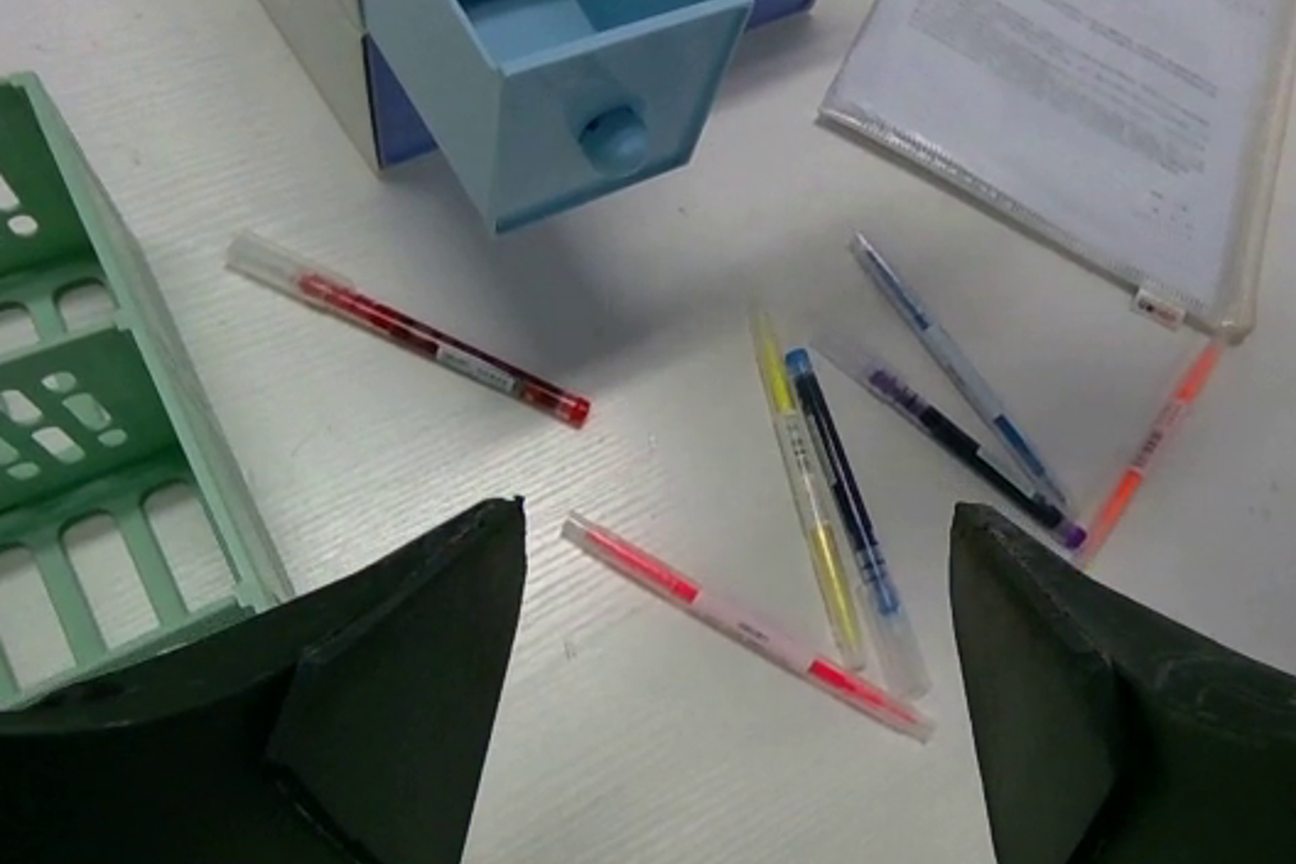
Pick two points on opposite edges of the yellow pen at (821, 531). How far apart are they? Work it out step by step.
Real size ≈ 14.8 cm
Edges: (756, 310), (861, 666)
Size in the image = √((861 − 756)² + (666 − 310)²) = 371 px
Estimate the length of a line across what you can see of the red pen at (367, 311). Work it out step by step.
Real size ≈ 14.1 cm
Edges: (231, 245), (586, 418)
Size in the image = √((586 − 231)² + (418 − 245)²) = 395 px
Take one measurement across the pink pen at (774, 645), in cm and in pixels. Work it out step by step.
Real size ≈ 15.4 cm
Edges: (564, 522), (929, 735)
Size in the image = √((929 − 564)² + (735 − 522)²) = 423 px
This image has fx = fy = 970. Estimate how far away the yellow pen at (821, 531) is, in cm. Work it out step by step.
Depth = focal length × real size ÷ size in the image = 970 × 14.8 ÷ 371 = 38.7 cm
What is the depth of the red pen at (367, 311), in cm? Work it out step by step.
Depth = focal length × real size ÷ size in the image = 970 × 14.1 ÷ 395 = 34.6 cm
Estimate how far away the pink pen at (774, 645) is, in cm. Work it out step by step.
Depth = focal length × real size ÷ size in the image = 970 × 15.4 ÷ 423 = 35.3 cm
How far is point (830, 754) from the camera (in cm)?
34.3
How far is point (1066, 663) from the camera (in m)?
0.089
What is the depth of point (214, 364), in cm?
33.3
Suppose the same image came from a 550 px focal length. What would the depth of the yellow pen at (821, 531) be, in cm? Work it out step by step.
Depth = focal length × real size ÷ size in the image = 550 × 14.8 ÷ 371 = 21.9 cm
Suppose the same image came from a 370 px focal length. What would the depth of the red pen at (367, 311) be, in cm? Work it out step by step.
Depth = focal length × real size ÷ size in the image = 370 × 14.1 ÷ 395 = 13.2 cm
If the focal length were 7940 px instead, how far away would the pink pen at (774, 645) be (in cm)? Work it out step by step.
Depth = focal length × real size ÷ size in the image = 7940 × 15.4 ÷ 423 = 289.1 cm
